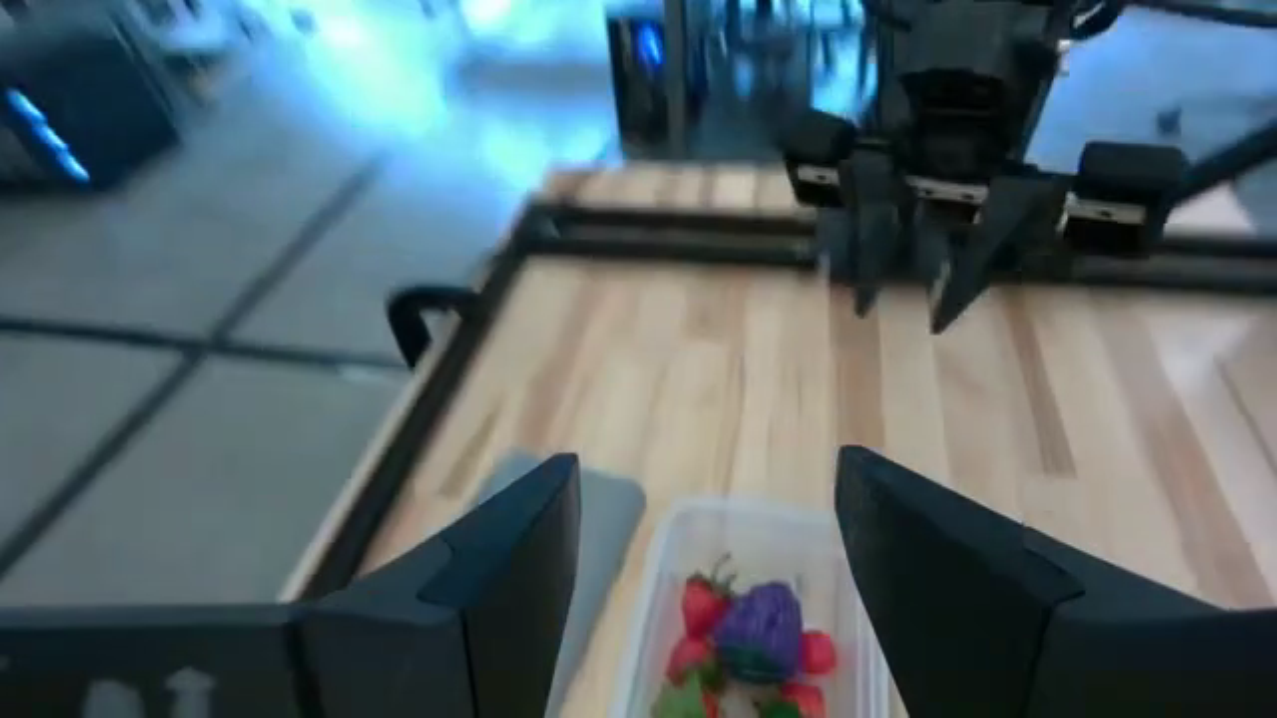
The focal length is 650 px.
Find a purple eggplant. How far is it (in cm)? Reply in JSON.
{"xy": [761, 627], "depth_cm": 35.1}
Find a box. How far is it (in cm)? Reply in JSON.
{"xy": [783, 541], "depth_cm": 44.0}
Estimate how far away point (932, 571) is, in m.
0.07
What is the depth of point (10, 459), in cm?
165.9
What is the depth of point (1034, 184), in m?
0.29
